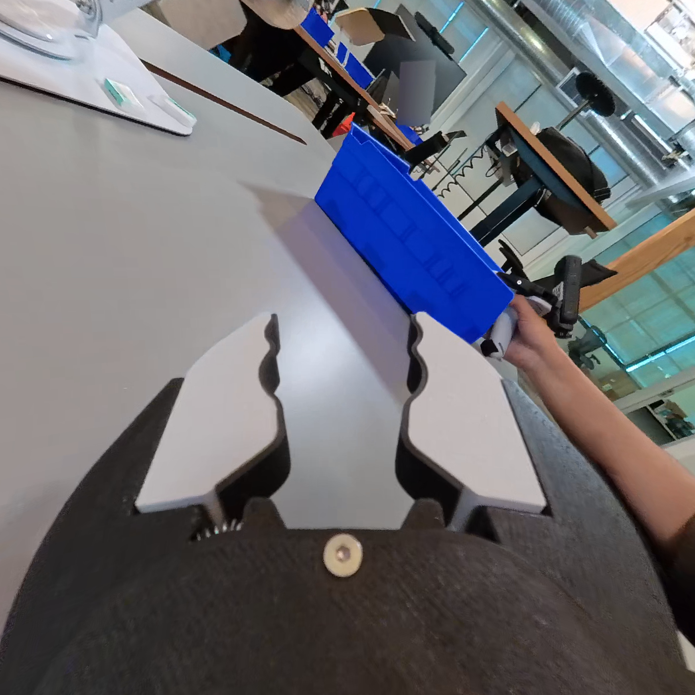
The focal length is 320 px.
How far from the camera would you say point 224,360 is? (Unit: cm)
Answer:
9.8 centimetres
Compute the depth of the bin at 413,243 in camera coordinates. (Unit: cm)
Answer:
38.0 centimetres
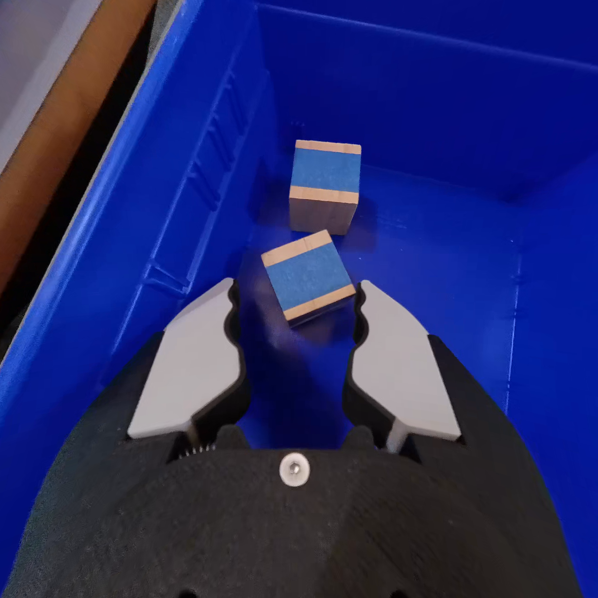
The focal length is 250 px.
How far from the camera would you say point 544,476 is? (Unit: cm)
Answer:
12.6 centimetres
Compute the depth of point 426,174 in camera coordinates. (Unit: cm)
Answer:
18.2 centimetres
